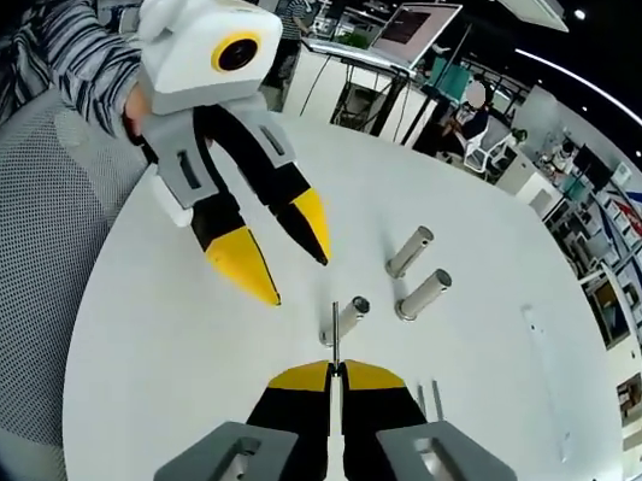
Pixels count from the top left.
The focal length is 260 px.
The camera depth at pixel [182, 447] is 0.109 meters.
Pixel [182, 447] and pixel [140, 392] sit about 0.049 meters from each other.
Pixel [236, 376] lies at roughly 0.159 meters from the camera.
